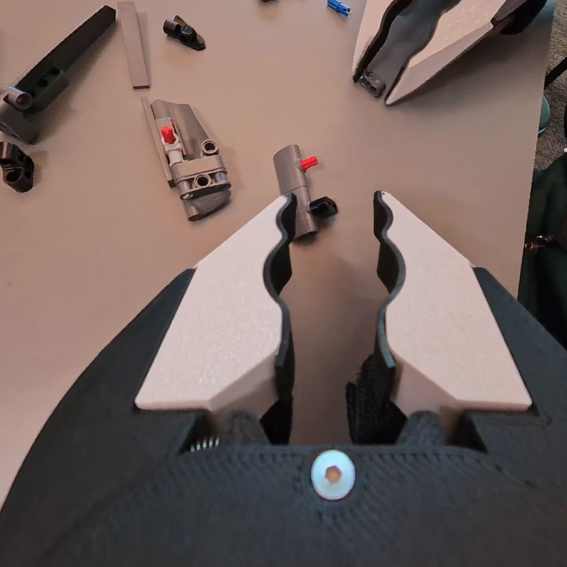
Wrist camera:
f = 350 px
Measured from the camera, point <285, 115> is 18.6 cm away.
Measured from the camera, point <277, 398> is 8.1 cm away.
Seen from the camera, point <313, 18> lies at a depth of 19.8 cm.
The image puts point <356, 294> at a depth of 17.3 cm.
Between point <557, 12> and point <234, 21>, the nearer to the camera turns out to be point <234, 21>.
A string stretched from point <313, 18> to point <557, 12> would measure 174.0 cm.
